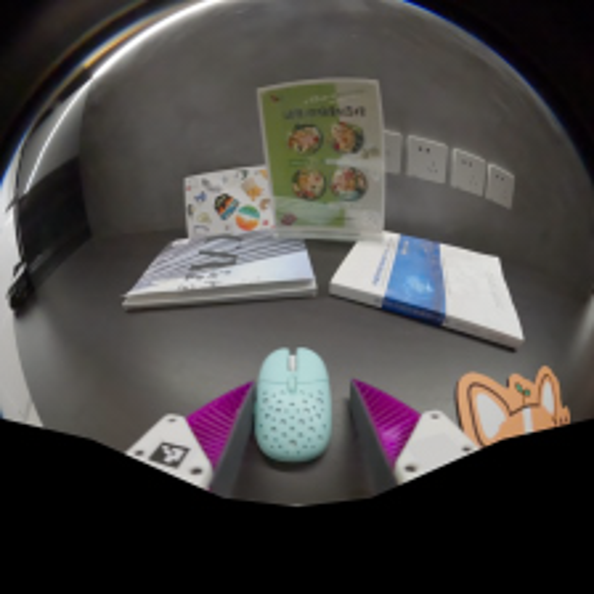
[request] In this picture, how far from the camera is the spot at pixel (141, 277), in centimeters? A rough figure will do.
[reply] 35 cm
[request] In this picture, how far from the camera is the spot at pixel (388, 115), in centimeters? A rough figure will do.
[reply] 32 cm
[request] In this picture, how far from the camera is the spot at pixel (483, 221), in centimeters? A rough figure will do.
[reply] 38 cm
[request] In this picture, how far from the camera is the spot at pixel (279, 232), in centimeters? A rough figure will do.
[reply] 45 cm
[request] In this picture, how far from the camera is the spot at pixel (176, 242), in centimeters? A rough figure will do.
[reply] 47 cm
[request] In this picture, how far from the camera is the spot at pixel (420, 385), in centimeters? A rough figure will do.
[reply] 19 cm
